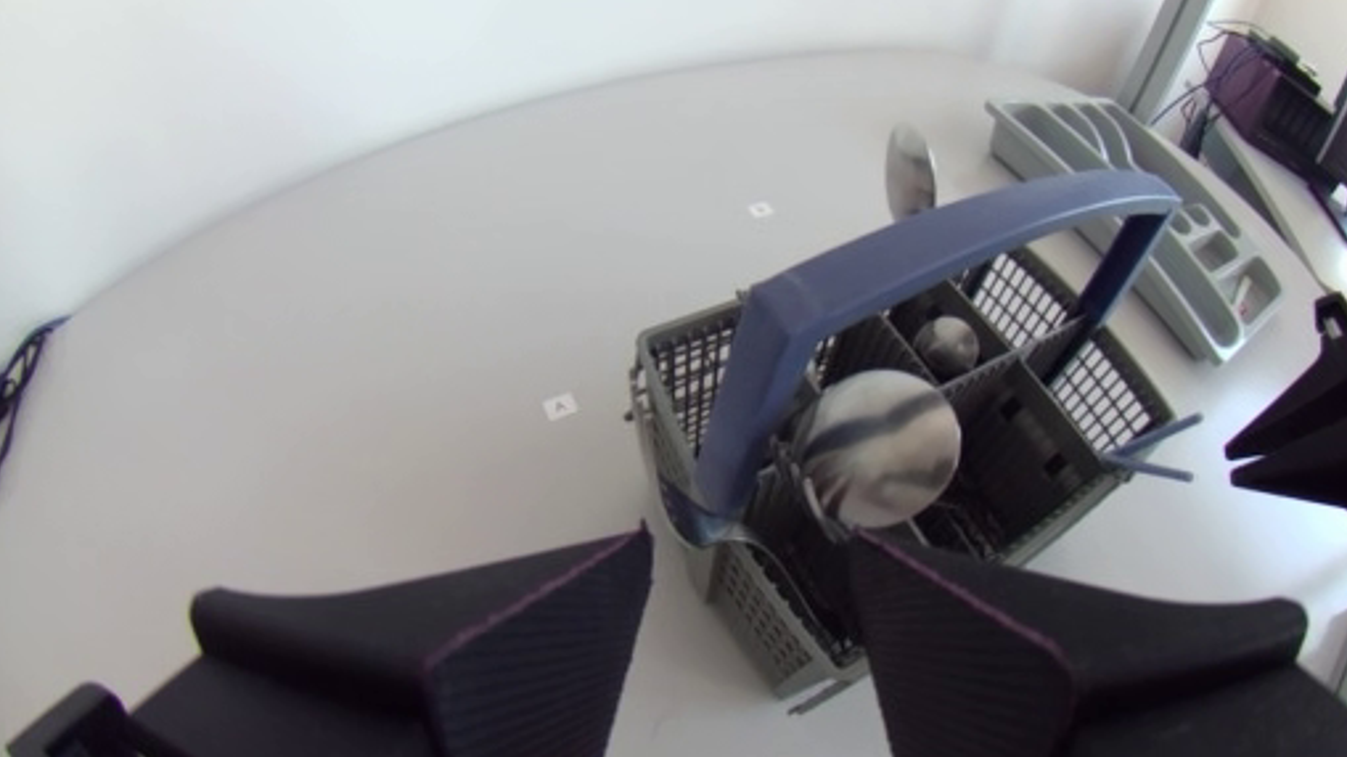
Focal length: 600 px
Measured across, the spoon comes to five centimetres.
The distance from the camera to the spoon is sixteen centimetres.
